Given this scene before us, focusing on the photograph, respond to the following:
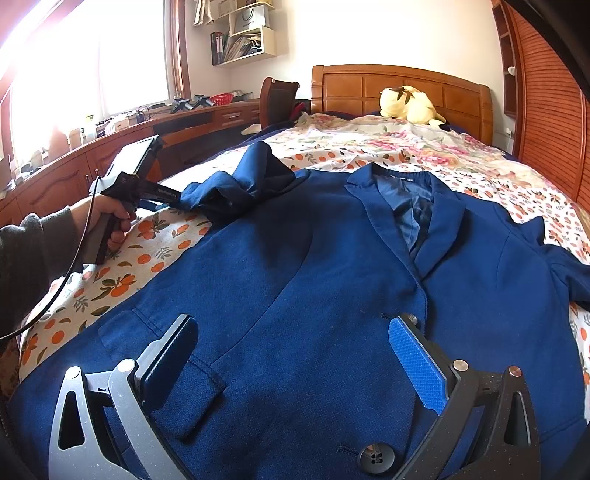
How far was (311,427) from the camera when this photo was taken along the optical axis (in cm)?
8.7

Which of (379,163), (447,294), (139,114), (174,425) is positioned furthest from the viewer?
(139,114)

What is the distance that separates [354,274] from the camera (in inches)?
7.59

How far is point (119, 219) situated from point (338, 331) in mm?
311

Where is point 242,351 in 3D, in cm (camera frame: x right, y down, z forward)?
(-3.0, 6.3, 13.1)

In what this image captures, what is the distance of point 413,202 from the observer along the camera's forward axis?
0.280 metres

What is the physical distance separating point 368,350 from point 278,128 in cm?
121.2

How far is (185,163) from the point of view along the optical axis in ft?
4.011

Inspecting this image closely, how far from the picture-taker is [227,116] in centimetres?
133.6

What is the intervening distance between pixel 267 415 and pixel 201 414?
0.035 m

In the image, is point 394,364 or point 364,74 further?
point 364,74

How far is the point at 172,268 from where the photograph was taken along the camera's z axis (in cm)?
20.8

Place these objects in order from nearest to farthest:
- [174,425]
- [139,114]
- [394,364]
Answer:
[174,425]
[394,364]
[139,114]

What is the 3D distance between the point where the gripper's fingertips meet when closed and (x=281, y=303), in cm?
4.0

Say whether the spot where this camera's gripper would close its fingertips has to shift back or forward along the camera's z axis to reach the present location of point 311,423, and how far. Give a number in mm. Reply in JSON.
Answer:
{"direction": "back", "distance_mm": 40}

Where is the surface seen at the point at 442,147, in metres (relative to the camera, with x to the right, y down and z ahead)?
(0.672, -0.451, 0.779)

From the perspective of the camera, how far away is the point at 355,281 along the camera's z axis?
0.610ft

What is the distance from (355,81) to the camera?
1275 millimetres

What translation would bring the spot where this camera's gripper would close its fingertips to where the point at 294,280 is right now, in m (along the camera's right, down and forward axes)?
(0.002, -0.011, 0.059)

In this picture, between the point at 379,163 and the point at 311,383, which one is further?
the point at 379,163

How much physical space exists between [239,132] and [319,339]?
1.671m

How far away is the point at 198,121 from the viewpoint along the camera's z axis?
1169mm

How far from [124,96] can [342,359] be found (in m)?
1.819

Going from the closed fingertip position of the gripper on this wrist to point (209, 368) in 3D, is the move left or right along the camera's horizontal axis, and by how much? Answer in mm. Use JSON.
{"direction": "left", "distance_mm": 49}

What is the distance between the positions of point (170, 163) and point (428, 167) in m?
1.248

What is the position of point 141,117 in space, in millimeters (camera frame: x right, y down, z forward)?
(-942, -833, 1041)
